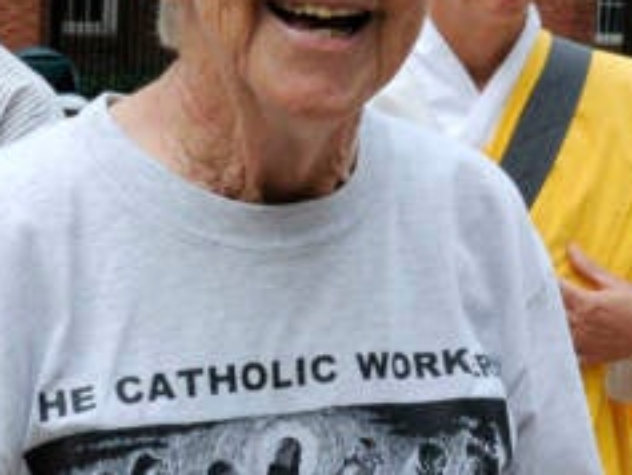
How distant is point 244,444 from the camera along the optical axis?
205 centimetres

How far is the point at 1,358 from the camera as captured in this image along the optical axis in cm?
201

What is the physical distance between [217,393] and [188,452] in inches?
2.5

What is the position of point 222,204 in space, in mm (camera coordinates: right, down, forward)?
(-94, -34, 2095)

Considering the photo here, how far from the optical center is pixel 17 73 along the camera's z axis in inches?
166

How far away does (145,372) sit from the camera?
6.68 feet

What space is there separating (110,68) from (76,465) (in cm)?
2371

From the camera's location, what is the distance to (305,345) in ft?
6.85

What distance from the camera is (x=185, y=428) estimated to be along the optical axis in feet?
6.67

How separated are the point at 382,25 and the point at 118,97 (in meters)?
0.33

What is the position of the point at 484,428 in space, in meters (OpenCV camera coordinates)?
(0.18, 0.20, 2.18)

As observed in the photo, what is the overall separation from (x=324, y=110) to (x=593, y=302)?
1612 mm

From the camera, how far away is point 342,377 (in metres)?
2.10

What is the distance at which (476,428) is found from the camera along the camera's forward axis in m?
2.17

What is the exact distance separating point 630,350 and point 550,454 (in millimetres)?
1420

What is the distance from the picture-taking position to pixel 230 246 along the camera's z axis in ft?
6.85

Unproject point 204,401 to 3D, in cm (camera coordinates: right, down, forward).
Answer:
(-11, 16, 204)
